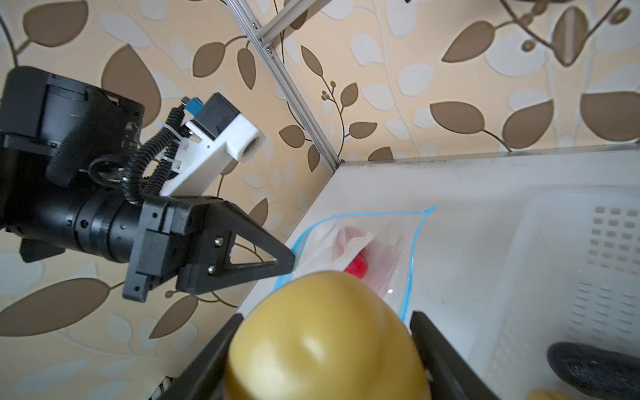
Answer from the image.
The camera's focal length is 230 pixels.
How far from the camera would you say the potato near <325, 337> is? 6.3cm, roughly.
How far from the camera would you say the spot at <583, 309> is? 24.8cm, roughly.
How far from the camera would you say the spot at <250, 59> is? 64.6cm, roughly.
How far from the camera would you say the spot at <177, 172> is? 18.6cm, roughly.
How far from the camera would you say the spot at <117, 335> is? 50.4cm, roughly.
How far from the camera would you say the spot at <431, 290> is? 36.1cm, roughly.
